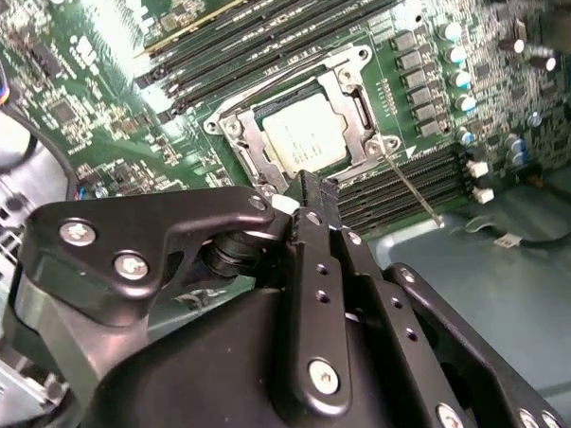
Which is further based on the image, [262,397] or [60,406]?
[60,406]

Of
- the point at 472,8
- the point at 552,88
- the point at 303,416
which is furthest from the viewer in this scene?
the point at 552,88

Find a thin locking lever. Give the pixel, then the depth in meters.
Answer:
(413, 187), 0.241 meters

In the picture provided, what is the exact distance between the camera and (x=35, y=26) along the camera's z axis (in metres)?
0.193

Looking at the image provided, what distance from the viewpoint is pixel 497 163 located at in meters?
0.236

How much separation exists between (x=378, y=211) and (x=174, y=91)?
14.7 centimetres

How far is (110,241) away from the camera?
7.3 cm

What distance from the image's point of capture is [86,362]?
0.062 meters

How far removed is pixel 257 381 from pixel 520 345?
15.4 cm

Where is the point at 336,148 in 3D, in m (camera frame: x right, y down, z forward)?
(0.030, -0.039, 0.222)

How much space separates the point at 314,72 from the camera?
0.674 ft

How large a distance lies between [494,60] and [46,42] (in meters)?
0.242

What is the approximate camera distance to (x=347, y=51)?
7.90 inches

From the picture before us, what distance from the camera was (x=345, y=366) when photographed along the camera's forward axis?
0.222 ft

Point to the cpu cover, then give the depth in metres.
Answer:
[250,150], 0.222 metres

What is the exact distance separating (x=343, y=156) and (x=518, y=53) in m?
0.109

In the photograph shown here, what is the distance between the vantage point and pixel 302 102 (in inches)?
8.17

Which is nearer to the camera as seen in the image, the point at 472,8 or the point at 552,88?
the point at 472,8

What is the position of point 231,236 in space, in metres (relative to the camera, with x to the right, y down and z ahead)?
(-0.015, 0.006, 0.106)
